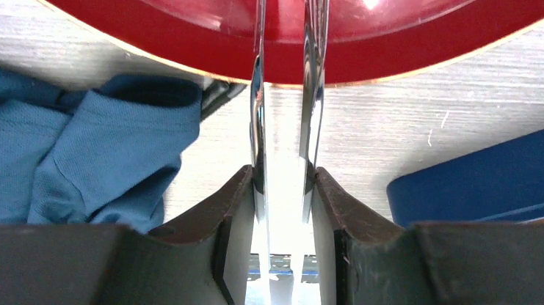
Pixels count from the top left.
1. Suppose a sheet of paper hides the photo's right half. Would most of the dark blue cloth at [81, 149] be hidden?
no
2. If the red tray at [427, 6] gets towed away from the middle of the image, which side goes last, right or left?
left
